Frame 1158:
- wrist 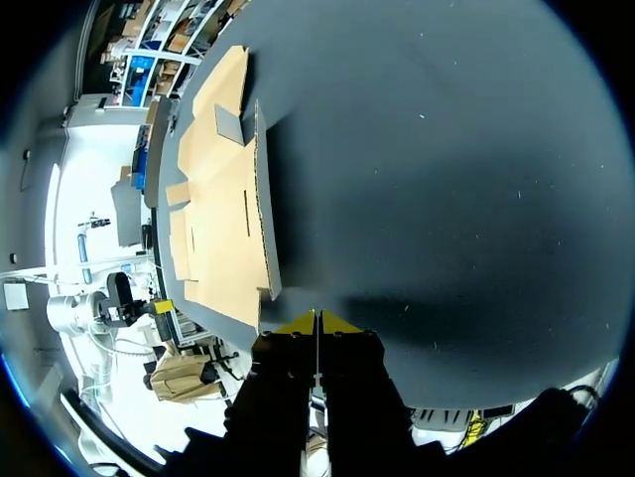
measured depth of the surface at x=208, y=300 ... 10.6 in
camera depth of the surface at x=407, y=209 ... 3.8 in
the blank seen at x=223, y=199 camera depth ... 8.7 in
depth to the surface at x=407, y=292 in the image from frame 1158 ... 3.9 in
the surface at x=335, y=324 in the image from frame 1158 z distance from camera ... 3.5 in
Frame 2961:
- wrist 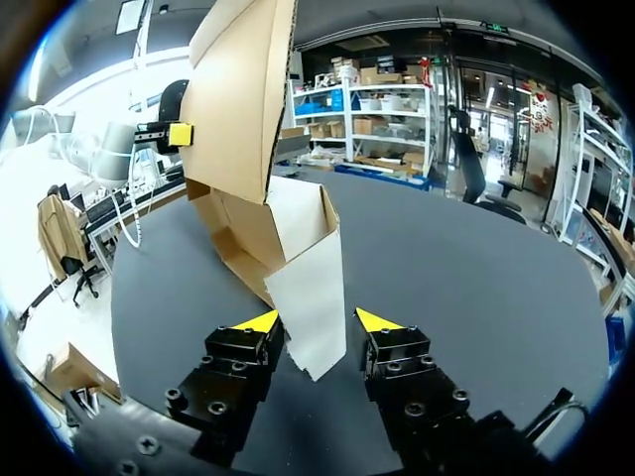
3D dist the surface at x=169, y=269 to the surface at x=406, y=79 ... 106.7 in
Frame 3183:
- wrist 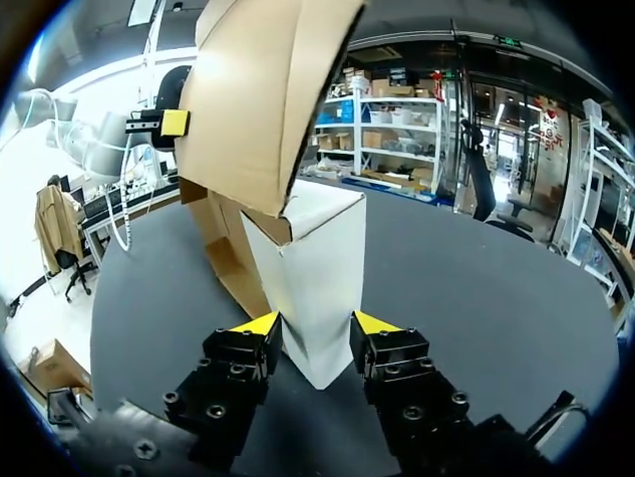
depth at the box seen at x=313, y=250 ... 2.8 in
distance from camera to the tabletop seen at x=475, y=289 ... 8.1 in
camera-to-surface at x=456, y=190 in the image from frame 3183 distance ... 80.0 in
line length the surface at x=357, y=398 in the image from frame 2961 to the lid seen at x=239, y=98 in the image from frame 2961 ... 8.8 in
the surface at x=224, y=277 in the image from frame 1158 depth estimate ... 9.1 in
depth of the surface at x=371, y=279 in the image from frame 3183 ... 9.6 in
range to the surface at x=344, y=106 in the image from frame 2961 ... 99.2 in
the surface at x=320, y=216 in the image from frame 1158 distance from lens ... 5.2 in
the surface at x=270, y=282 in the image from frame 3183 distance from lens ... 3.7 in
